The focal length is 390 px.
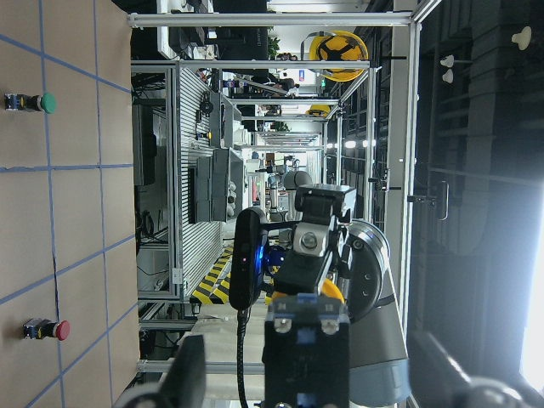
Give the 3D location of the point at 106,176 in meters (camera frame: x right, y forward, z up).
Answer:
(-0.484, 1.139, 0.085)

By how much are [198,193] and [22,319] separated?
4.701ft

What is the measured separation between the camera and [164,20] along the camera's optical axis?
4.095 ft

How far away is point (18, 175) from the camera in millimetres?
764

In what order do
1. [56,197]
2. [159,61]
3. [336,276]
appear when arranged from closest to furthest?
[336,276]
[56,197]
[159,61]

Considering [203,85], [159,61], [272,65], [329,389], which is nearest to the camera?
[329,389]

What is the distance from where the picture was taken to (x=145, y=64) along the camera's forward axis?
1.870 m

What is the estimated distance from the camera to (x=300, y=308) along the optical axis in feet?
0.656

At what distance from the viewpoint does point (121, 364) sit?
1.254 metres

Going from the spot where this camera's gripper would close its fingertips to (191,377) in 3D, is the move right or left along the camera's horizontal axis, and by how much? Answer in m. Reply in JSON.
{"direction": "left", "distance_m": 0.039}

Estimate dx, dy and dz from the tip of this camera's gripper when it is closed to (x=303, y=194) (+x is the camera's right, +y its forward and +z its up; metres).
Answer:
(0.007, 0.110, 0.065)

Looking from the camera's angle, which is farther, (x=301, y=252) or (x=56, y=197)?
(x=56, y=197)

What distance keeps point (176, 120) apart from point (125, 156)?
0.662 metres

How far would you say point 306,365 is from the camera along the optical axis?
18.7 cm

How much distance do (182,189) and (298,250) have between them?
1.759 metres

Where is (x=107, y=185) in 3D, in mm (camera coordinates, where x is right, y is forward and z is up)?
(-485, 1146, 58)

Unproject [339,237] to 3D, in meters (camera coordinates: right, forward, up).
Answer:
(0.047, 0.284, -0.023)

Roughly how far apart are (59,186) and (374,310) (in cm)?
78.9

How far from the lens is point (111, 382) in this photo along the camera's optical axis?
1.192m

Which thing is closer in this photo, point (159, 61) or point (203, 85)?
point (159, 61)

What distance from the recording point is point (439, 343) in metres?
0.140

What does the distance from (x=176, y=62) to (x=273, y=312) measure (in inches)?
73.85

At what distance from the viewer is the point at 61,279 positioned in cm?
91.8

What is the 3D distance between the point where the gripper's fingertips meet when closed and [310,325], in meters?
0.033

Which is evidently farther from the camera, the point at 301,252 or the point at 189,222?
the point at 189,222

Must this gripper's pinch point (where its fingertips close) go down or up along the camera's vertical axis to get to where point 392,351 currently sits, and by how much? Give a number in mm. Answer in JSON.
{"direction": "down", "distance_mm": 93}
